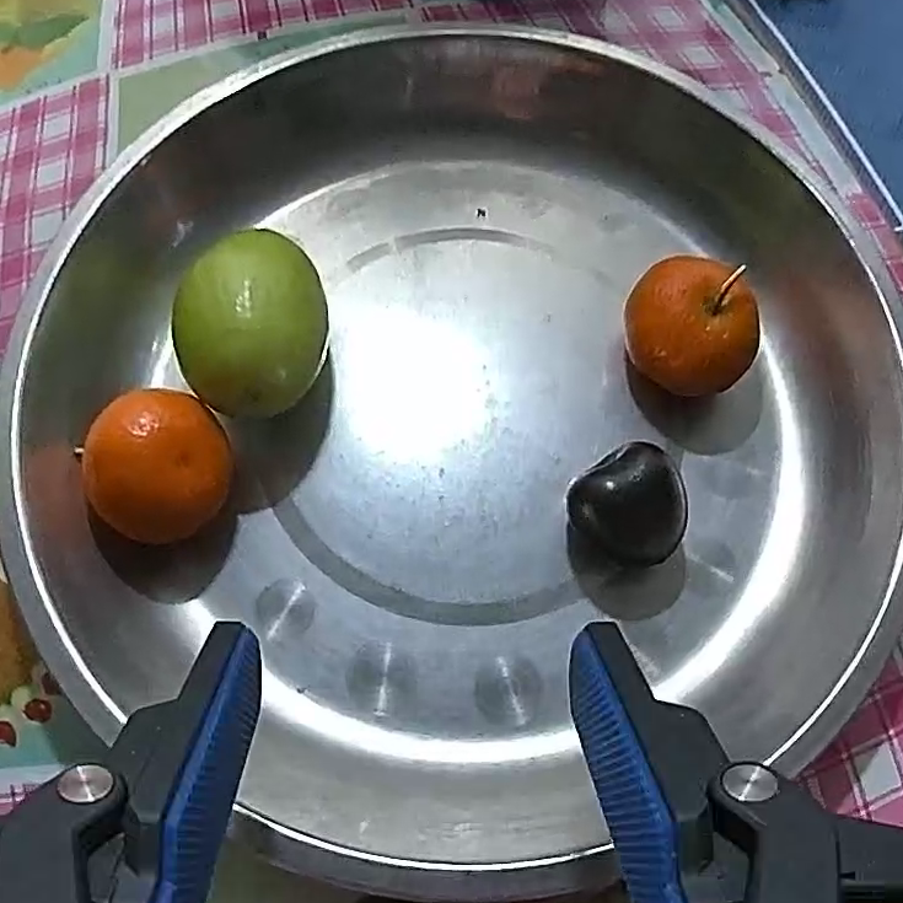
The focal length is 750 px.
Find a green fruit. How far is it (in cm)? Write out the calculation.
Pixel: (252, 321)
Edges: (172, 323), (327, 323)
Size in the image = 327 - 172 = 155 px
Actual size ~ 3.6 cm
Depth = focal length * actual size / size in the image = 750 * 3.6 / 155 = 17.4 cm
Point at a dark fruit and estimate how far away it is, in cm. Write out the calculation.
Pixel: (628, 504)
Edges: (589, 542), (678, 476)
Size in the image = sqrt((678 - 589)**2 + (542 - 476)**2) = 111 px
Actual size ~ 2.5 cm
Depth = focal length * actual size / size in the image = 750 * 2.5 / 111 = 16.9 cm
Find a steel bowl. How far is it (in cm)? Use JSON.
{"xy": [477, 193], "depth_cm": 21.7}
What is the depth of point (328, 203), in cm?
21.7
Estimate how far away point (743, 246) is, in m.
0.197
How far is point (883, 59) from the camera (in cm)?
24.8
